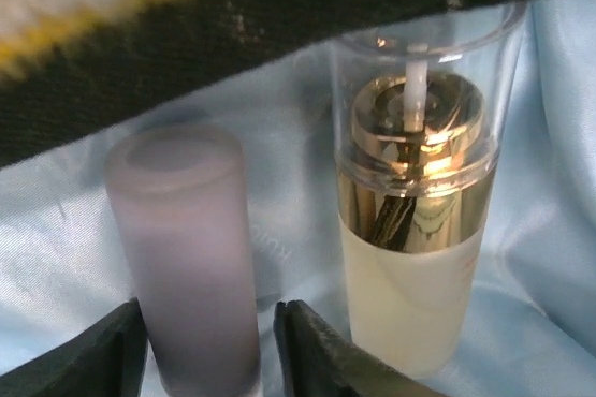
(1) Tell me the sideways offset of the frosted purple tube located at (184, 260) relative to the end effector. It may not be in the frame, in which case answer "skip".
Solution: Left by 0.4 cm.
